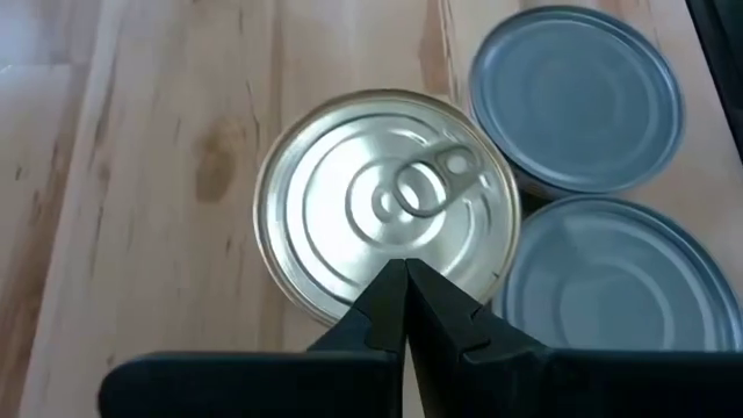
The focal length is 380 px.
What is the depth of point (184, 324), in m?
0.14
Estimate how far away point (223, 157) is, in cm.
16.5
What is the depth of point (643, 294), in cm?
12.0
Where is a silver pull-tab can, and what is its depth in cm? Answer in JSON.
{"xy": [389, 199], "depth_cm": 11.8}
